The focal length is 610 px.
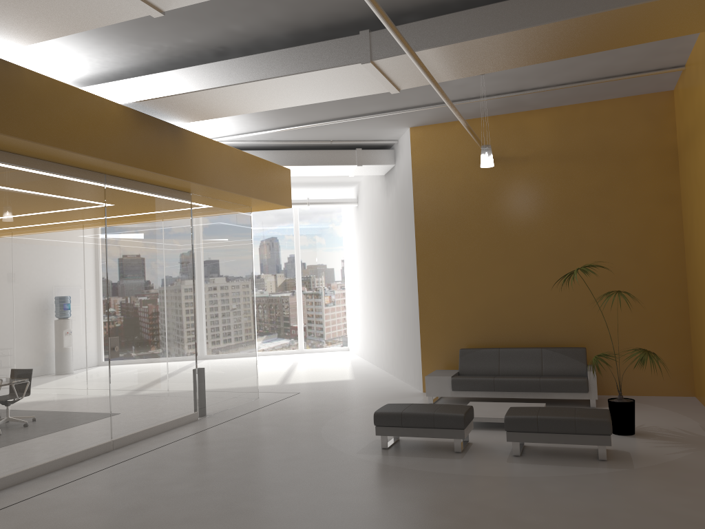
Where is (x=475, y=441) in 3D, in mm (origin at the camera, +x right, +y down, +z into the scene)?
(1380, 1983, 6857)

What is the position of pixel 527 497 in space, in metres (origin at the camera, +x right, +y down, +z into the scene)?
(1.42, 1.89, 4.96)

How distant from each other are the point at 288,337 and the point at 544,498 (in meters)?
13.5

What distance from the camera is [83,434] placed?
6.81 metres

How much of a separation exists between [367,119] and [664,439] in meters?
6.18

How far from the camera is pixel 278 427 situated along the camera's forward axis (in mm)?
8037

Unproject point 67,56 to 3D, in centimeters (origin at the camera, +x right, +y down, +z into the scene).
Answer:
(-317, -232, 681)

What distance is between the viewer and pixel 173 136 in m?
7.82

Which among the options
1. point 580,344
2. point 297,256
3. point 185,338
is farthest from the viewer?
point 297,256

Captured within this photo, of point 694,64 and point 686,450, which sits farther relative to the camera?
point 694,64

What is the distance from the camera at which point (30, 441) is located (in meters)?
6.16

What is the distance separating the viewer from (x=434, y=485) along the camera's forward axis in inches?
211

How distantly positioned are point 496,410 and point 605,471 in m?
2.23

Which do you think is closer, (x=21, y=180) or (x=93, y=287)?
(x=21, y=180)

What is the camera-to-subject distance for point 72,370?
672cm

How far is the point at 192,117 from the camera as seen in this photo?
7772 millimetres

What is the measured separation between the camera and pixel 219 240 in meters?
9.56

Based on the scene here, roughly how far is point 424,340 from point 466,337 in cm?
71

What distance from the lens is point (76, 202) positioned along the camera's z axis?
6902 millimetres

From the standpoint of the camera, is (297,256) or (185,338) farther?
(297,256)

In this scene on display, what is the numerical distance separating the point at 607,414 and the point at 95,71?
22.6ft

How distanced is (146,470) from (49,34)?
14.0 ft

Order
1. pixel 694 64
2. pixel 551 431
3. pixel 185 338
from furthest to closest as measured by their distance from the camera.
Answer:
pixel 185 338, pixel 694 64, pixel 551 431
